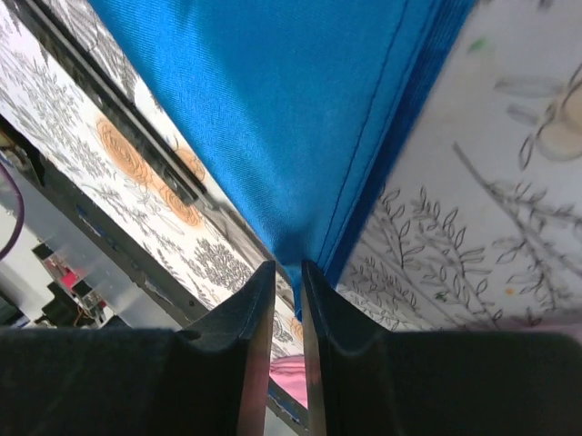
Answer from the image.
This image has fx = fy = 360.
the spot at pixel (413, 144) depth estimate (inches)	3.4
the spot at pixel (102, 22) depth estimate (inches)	5.0
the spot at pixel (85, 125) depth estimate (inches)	7.8
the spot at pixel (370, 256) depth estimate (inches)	4.8
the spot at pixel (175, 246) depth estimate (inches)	9.3
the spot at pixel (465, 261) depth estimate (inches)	3.9
